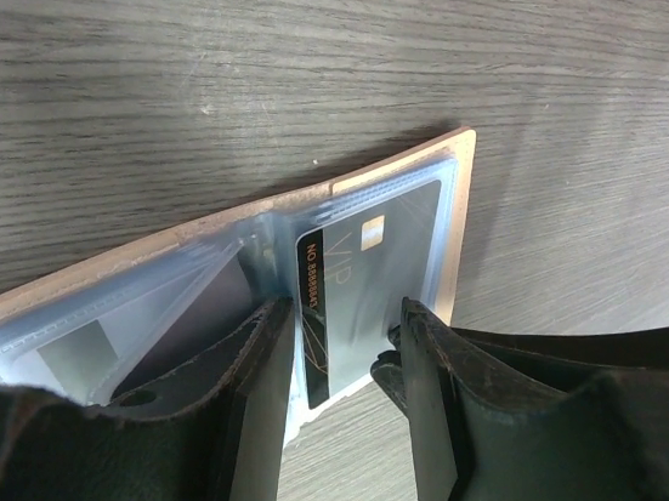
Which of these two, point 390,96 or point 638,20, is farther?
point 638,20

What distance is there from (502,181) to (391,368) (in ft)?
0.294

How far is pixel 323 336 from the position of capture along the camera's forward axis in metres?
0.161

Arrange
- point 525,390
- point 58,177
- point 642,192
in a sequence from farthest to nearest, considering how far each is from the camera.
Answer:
point 642,192
point 58,177
point 525,390

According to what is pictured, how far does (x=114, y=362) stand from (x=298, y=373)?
0.061 m

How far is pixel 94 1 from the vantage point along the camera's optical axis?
9.0 cm

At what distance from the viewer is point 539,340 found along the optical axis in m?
0.167

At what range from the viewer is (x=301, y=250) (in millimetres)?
134

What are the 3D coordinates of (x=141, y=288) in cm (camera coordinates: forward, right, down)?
(11.8, -4.7, 0.9)

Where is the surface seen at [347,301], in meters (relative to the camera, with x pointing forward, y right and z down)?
(0.159, 0.005, 0.017)

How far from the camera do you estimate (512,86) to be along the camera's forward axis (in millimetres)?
167

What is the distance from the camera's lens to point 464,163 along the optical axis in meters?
0.165

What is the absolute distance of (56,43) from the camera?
3.55 inches

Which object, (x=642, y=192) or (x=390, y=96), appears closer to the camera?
(x=390, y=96)

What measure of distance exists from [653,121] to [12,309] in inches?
11.30

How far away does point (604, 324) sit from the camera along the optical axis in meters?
0.363

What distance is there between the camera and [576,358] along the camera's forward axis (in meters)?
0.157

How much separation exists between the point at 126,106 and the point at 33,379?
0.065m

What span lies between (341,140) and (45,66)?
0.239 feet

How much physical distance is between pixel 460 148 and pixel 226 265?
0.087 m

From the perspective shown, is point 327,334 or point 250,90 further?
point 327,334

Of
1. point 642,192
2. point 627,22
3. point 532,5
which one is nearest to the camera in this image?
point 532,5

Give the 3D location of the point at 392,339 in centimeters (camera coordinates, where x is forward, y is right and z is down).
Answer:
(18.6, 2.3, 3.5)
